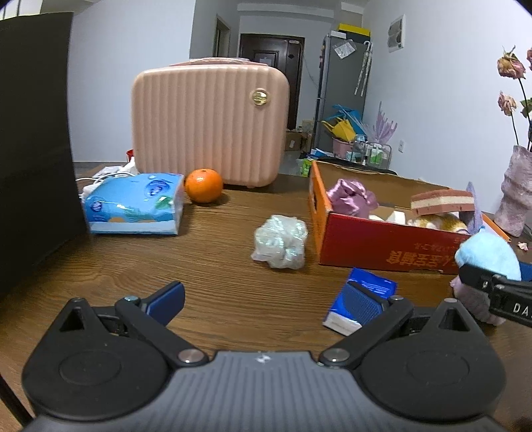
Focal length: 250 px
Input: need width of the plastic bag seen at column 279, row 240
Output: 5.5 centimetres
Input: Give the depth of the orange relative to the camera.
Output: 38.9 centimetres
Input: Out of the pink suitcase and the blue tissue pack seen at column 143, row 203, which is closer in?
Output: the blue tissue pack
